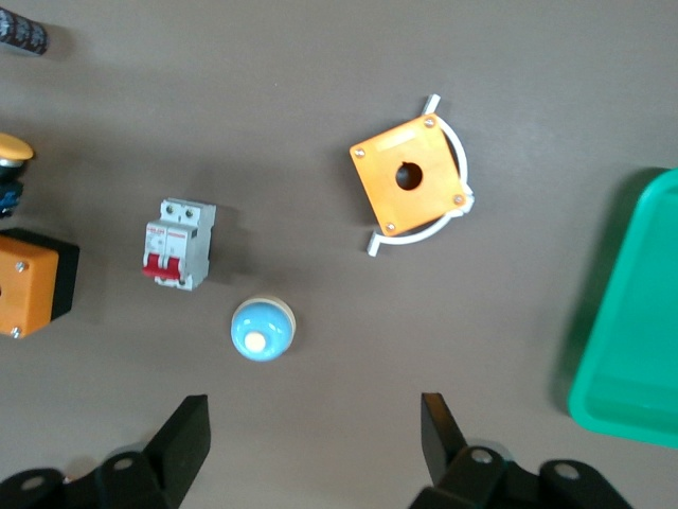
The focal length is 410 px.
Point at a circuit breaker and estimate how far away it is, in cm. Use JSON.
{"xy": [177, 239], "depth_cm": 34.2}
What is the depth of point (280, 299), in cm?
41.9
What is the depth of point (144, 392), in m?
0.45
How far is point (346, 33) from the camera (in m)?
0.36
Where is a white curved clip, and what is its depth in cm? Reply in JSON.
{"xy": [375, 241], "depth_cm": 37.7}
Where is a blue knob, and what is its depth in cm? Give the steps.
Location: (265, 323)
Edge pixels: (231, 329), (295, 329)
Size in pixels = 295 - 231 = 64 px
Actual size ≈ 6.1 cm
Distance = focal length * actual size / size in pixels = 410 * 6.1 / 64 = 39.1 cm
